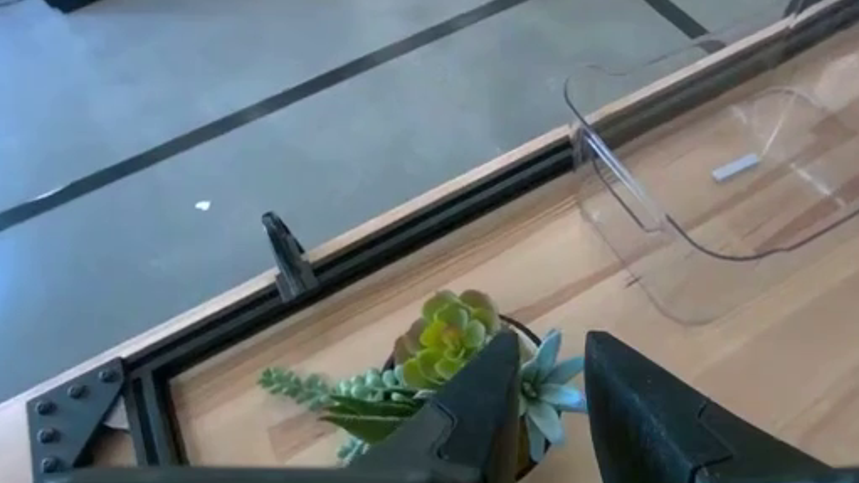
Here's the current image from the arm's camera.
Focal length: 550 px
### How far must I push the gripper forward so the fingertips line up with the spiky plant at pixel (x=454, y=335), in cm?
16.3 centimetres more.

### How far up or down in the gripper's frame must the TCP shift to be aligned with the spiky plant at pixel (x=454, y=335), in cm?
Shift 8.0 centimetres down.

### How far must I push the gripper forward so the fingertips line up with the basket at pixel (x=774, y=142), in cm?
35.2 centimetres more.

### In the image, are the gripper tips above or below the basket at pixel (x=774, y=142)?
In the image, the gripper tips are below the basket at pixel (x=774, y=142).

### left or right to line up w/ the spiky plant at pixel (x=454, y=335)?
Left, as far as I can tell.

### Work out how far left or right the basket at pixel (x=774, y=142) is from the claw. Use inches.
8.1 inches right, approximately.

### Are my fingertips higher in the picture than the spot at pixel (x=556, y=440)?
Yes.

